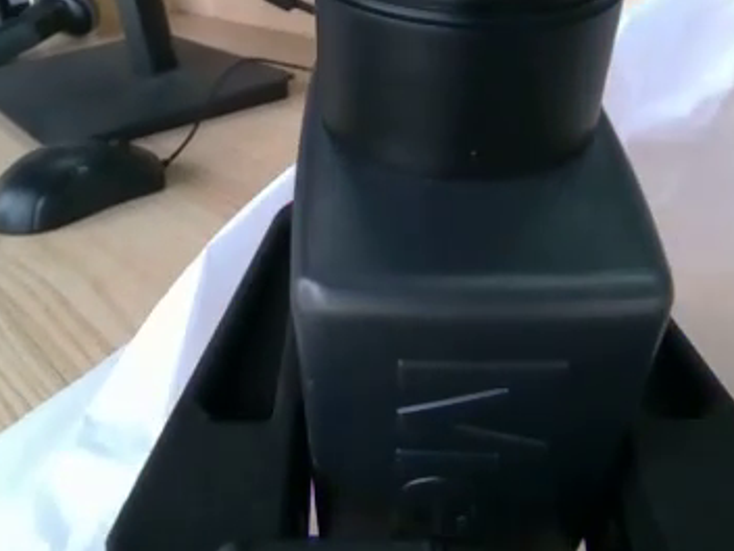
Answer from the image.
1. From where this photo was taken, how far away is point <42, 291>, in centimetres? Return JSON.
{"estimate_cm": 31.7}
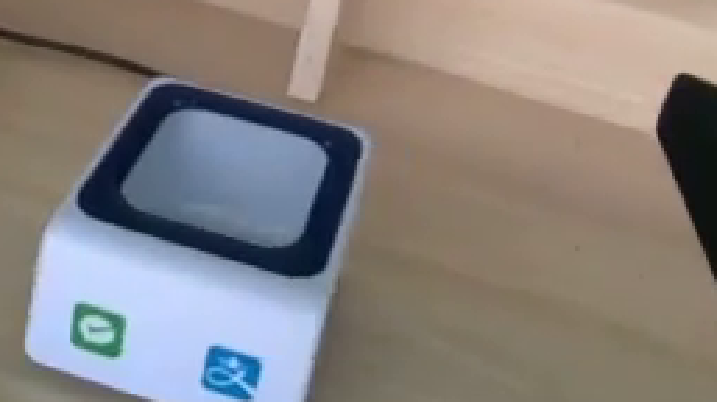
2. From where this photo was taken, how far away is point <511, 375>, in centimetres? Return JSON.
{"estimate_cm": 39.3}
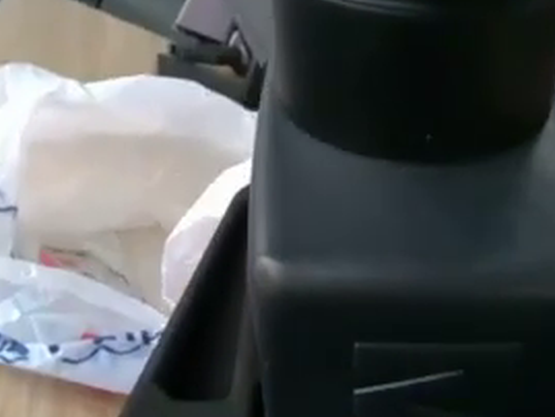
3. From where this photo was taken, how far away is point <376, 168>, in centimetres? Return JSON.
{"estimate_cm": 7.3}
